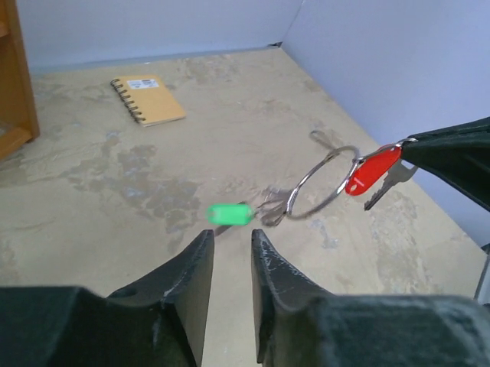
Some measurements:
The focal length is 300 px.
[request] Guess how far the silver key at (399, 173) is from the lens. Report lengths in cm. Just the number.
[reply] 21.8
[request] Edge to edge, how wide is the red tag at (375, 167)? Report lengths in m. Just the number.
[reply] 0.015
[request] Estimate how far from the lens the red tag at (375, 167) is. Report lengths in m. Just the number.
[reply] 0.216
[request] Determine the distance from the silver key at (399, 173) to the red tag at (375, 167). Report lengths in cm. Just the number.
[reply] 2.0
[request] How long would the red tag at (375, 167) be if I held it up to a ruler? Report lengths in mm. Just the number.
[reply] 46
